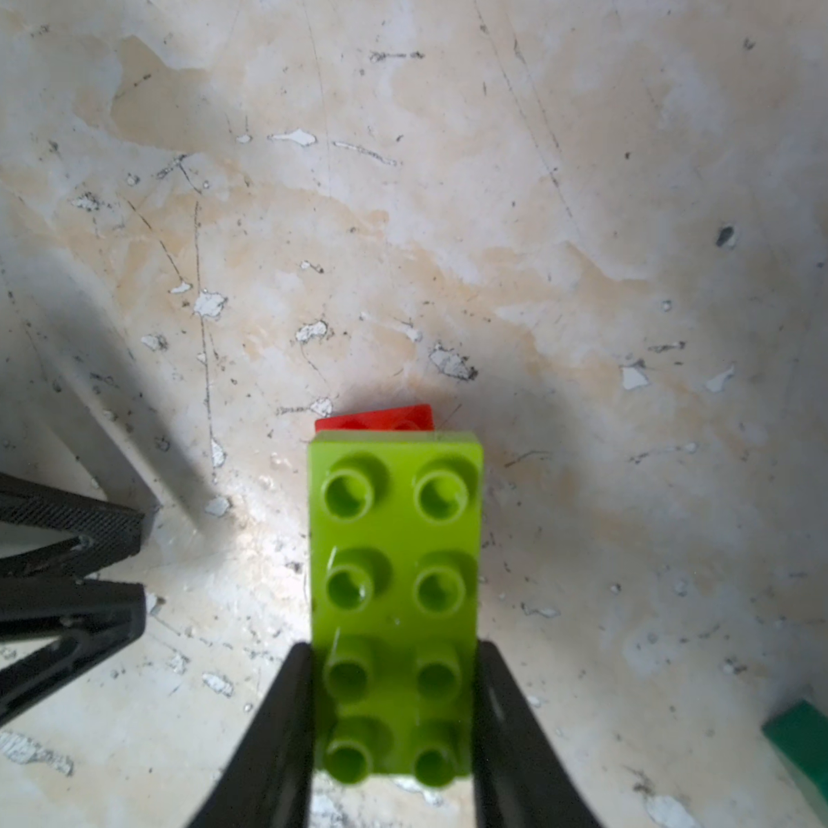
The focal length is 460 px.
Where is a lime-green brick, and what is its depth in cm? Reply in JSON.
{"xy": [393, 484], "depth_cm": 8.2}
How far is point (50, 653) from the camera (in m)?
0.108
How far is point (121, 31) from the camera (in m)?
0.146
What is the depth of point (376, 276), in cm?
14.0
